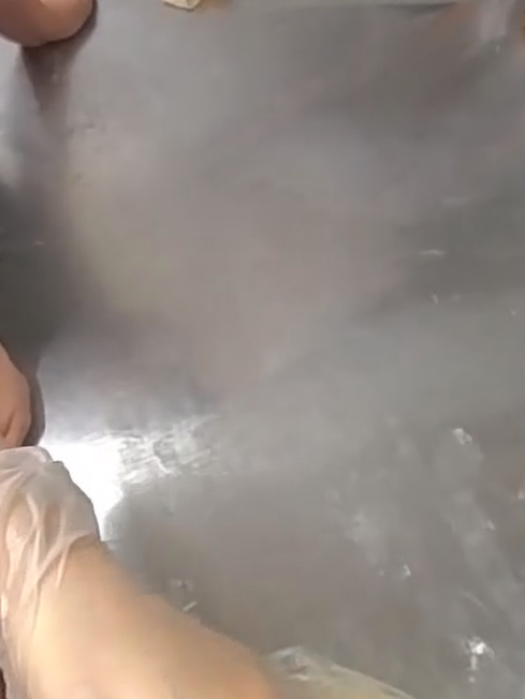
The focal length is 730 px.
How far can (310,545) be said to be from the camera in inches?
23.22

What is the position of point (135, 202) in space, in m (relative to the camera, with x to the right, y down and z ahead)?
(-0.127, -0.149, 0.727)

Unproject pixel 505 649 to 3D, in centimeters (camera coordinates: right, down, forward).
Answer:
(17.3, 21.0, 55.0)

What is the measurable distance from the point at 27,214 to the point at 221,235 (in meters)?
0.193

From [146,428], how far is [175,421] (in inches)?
0.96

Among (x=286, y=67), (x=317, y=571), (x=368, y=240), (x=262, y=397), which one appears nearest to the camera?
(x=317, y=571)

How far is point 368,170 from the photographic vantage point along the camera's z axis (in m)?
0.741

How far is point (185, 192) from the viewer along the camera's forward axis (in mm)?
731

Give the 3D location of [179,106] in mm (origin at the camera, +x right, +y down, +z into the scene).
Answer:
(-96, -280, 817)

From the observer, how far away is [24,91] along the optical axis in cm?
80.1

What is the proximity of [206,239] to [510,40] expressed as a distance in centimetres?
49.7

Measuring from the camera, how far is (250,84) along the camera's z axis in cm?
80.8

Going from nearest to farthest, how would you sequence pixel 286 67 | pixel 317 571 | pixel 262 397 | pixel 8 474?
1. pixel 8 474
2. pixel 317 571
3. pixel 262 397
4. pixel 286 67

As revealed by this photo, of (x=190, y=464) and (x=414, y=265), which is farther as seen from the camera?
(x=414, y=265)

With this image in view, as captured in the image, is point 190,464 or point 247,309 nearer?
point 190,464

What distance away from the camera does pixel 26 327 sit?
0.673 m

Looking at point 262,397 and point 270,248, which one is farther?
point 270,248

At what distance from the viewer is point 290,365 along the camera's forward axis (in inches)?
25.70

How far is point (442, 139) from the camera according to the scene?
74.8 centimetres

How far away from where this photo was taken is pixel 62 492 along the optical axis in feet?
0.893

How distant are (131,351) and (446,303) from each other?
0.949 feet

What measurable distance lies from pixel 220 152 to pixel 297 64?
0.159 metres

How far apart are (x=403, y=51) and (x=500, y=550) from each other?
639mm
